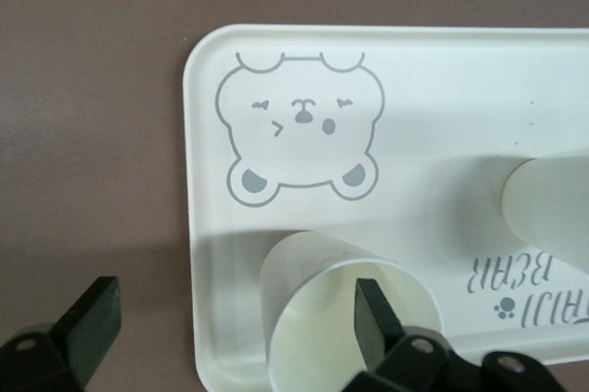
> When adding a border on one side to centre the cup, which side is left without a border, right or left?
left
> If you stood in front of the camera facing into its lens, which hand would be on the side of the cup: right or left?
left
